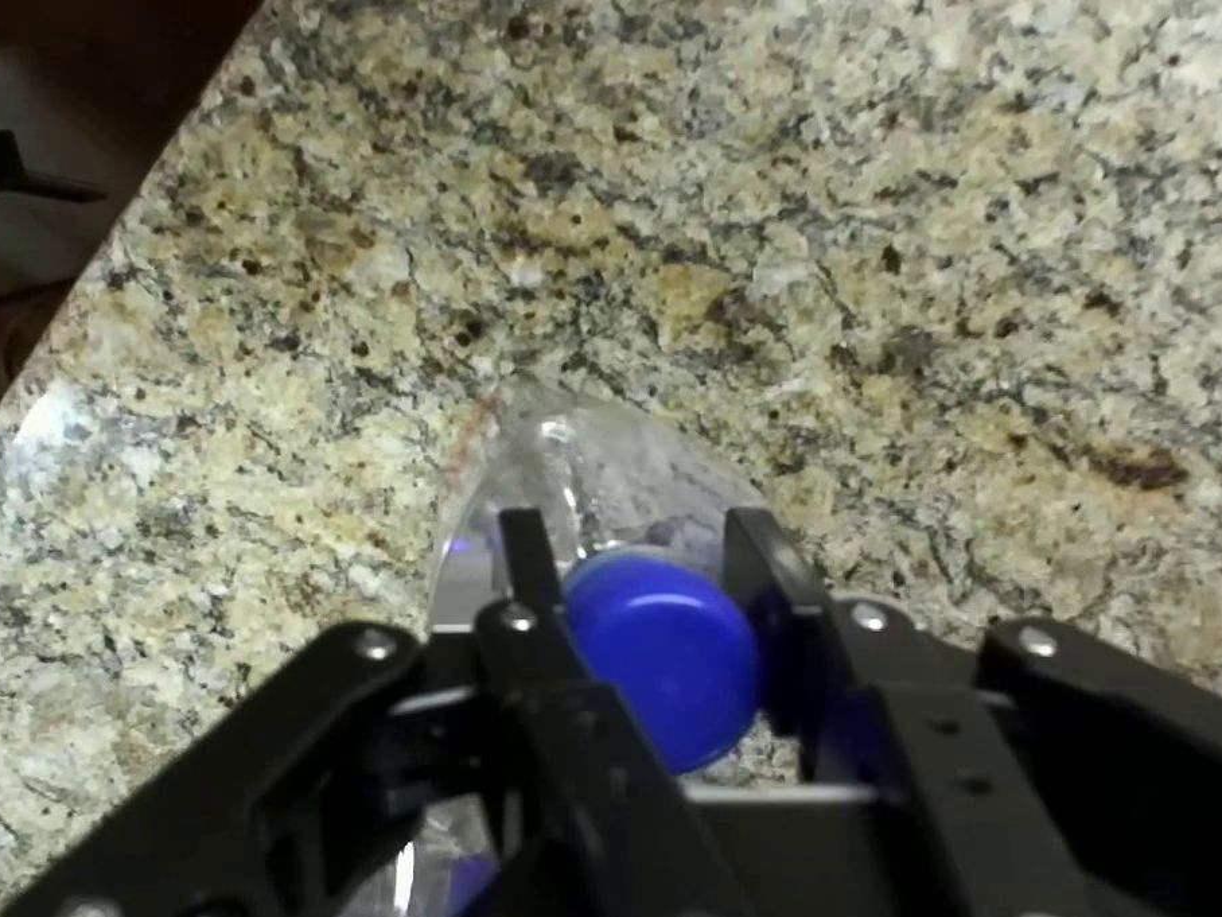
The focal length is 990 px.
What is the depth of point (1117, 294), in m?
0.301
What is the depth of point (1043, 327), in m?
0.304
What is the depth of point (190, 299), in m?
0.319
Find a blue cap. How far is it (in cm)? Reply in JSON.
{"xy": [665, 637], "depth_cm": 14.0}
